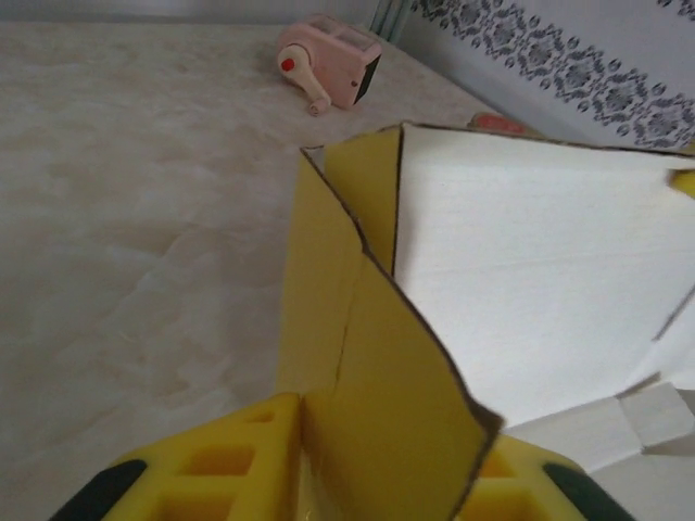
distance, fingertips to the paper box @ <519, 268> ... 6.8 cm
